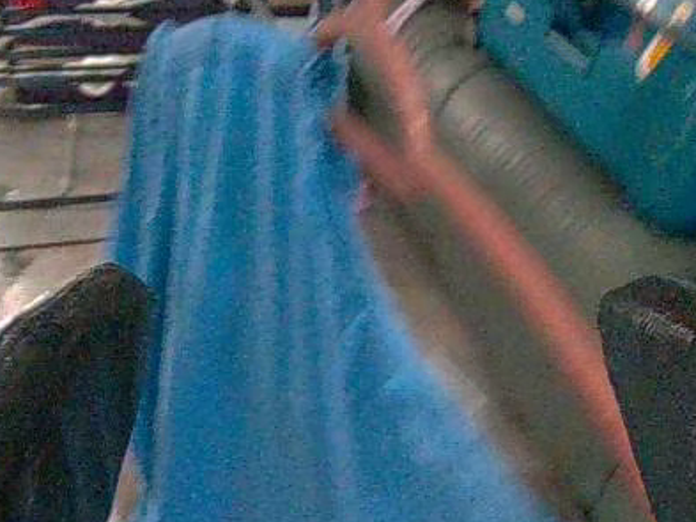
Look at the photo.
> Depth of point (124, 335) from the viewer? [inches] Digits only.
3.5
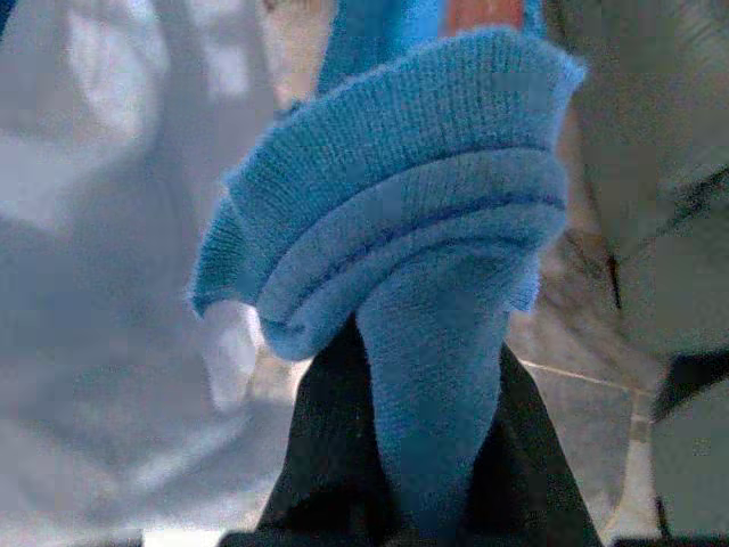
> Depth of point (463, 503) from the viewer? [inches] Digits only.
2.3
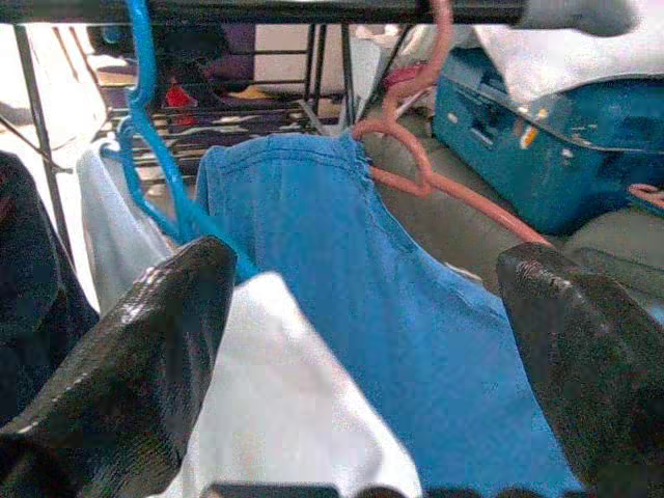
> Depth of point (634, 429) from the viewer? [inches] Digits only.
2.4
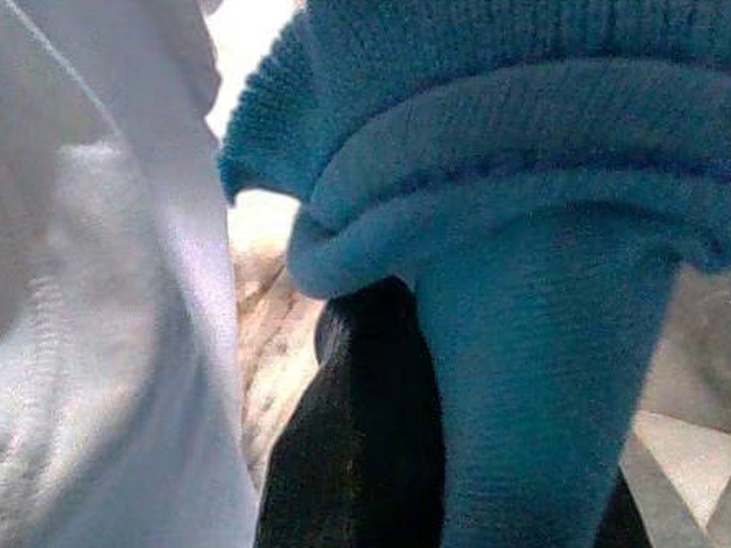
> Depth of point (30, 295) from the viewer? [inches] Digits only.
6.1
